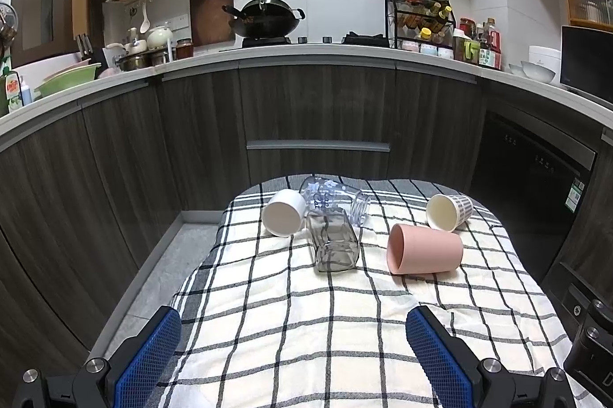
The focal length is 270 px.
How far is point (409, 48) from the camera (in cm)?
102.2
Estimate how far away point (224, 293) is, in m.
0.375
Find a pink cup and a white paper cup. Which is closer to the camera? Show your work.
Pink cup: at (416, 249), depth ≈ 35.3 cm
White paper cup: at (282, 215), depth ≈ 45.4 cm
Depths: 35.3 < 45.4
Answer: pink cup
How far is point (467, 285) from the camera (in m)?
0.360
